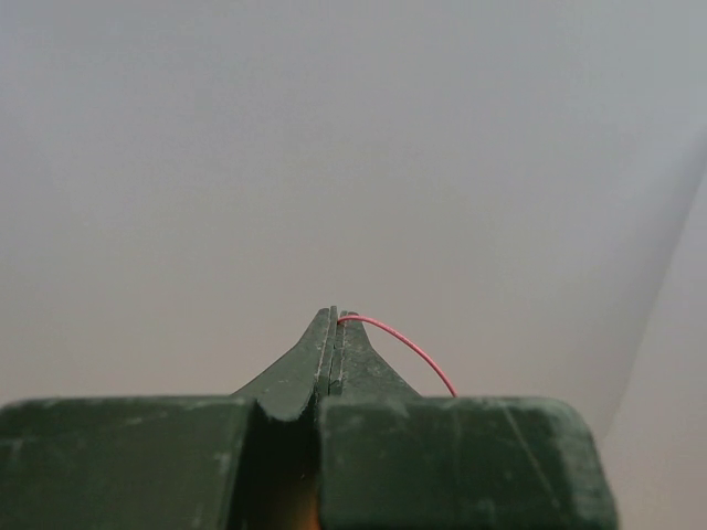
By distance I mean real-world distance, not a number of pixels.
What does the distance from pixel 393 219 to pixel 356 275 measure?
101mm

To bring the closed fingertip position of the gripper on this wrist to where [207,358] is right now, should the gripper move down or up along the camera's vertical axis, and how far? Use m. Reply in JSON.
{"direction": "down", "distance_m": 0.111}

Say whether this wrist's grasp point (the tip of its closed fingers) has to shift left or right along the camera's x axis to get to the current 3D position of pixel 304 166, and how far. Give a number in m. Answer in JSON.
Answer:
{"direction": "left", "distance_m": 0.064}

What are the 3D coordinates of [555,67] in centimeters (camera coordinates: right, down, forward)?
(29.0, -29.7, 62.5)

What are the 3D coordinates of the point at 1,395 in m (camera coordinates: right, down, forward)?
(-0.466, 0.164, 0.562)

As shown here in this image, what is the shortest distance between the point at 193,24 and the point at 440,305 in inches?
20.34

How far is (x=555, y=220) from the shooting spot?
28.32 inches

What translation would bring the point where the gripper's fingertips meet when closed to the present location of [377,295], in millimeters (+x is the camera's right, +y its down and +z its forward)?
(38, 21, 521)

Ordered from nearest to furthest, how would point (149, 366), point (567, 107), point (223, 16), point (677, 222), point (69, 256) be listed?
1. point (223, 16)
2. point (69, 256)
3. point (149, 366)
4. point (567, 107)
5. point (677, 222)

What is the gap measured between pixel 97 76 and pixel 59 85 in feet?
0.135

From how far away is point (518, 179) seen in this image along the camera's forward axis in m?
0.673

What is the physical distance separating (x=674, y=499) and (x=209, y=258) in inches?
36.48

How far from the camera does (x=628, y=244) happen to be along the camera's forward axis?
78.4cm

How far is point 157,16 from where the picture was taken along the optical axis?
0.476 metres

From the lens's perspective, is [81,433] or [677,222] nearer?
[81,433]

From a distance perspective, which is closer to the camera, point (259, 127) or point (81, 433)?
point (81, 433)

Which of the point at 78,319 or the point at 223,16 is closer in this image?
the point at 223,16

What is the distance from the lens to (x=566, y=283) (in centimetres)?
77.2

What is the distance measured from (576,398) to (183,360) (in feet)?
2.482

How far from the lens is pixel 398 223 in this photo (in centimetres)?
64.1

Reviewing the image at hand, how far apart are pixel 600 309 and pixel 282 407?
0.889 m

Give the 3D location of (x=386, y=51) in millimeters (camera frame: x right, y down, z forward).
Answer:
(38, -283, 552)

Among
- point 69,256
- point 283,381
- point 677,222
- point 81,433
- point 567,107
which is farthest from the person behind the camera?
point 677,222

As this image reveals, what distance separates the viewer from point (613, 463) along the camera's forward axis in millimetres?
909

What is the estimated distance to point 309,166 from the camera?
57.7 cm

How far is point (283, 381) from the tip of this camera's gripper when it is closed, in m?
0.064

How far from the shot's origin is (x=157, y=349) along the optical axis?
0.603 metres
